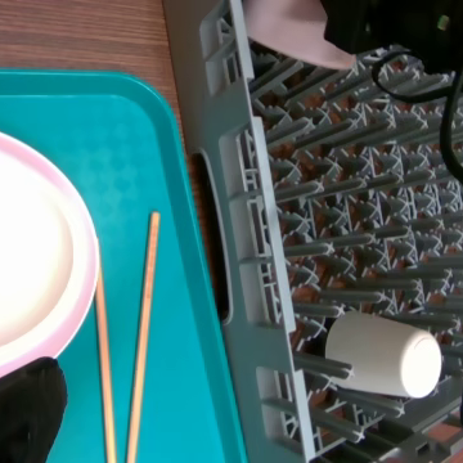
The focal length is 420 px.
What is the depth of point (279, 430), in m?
0.339
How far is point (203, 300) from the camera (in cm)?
36.5
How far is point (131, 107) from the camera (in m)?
0.357
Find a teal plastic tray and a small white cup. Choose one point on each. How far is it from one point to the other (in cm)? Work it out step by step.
Teal plastic tray: at (93, 117), depth ≈ 34.0 cm
Small white cup: at (390, 351), depth ≈ 35.5 cm
Gap across the image ≈ 31.5 cm
Depth gap = 35.5 − 34.0 = 1.5 cm
Total distance = √(gap across the image² + depth gap²) = √(31.5² + 1.5²) = 31.5 cm
